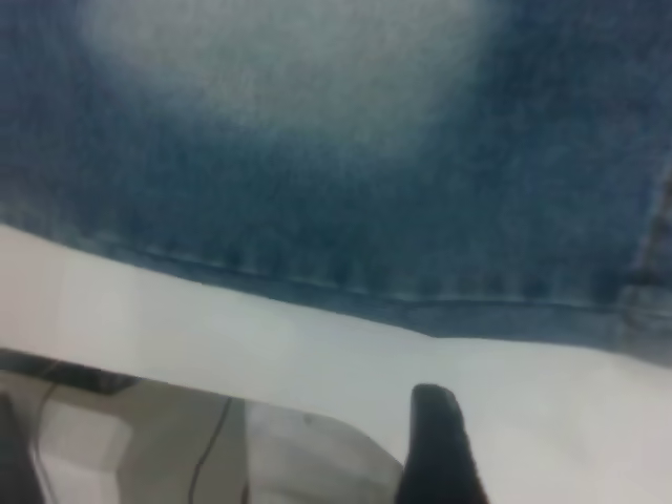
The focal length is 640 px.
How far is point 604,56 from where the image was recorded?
0.20 meters

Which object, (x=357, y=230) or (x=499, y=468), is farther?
(x=357, y=230)

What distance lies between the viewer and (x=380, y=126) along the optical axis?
0.745 ft

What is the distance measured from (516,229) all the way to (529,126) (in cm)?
3.5

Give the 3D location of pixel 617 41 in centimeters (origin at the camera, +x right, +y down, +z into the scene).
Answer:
(8.6, -6.5, 19.3)

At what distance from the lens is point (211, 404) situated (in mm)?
336

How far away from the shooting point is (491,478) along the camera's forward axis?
9.1cm

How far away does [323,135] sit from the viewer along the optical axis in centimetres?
23.8

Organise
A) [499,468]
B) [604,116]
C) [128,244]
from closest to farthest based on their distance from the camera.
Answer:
1. [499,468]
2. [604,116]
3. [128,244]

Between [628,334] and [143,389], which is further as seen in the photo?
[143,389]

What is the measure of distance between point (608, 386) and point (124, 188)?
0.21 m

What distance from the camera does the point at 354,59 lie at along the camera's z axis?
0.741 ft

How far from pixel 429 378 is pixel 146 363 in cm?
15.3

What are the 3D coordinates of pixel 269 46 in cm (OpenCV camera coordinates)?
(-2.3, -7.9, 23.9)

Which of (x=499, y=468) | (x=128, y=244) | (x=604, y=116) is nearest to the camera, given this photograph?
(x=499, y=468)

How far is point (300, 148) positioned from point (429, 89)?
5.4 centimetres

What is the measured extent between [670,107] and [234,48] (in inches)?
5.99

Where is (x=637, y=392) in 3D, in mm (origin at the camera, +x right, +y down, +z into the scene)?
(104, 46, 219)

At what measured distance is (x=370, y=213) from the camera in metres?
0.24

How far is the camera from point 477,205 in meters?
0.22

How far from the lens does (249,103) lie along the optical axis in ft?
0.82

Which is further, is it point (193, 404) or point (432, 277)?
point (193, 404)

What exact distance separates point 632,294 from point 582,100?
65mm
